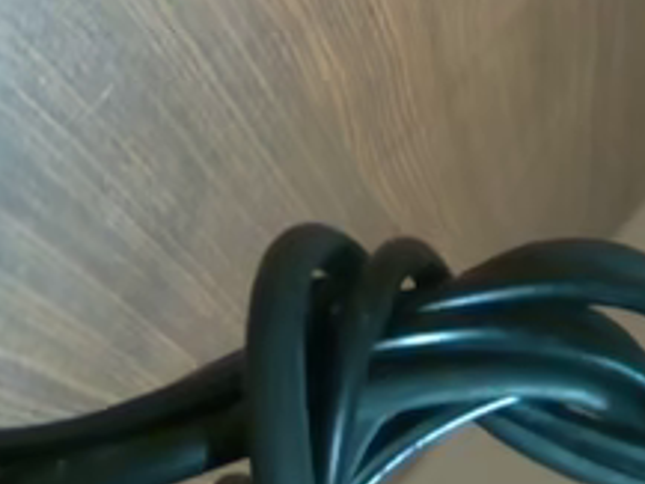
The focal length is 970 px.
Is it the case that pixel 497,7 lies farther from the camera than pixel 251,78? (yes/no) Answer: Yes
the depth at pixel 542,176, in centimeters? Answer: Around 54.9cm
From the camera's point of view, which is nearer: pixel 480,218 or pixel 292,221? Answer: Pixel 292,221
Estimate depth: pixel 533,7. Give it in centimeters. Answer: Around 39.1cm
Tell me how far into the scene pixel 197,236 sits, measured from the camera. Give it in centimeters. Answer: Around 30.9cm
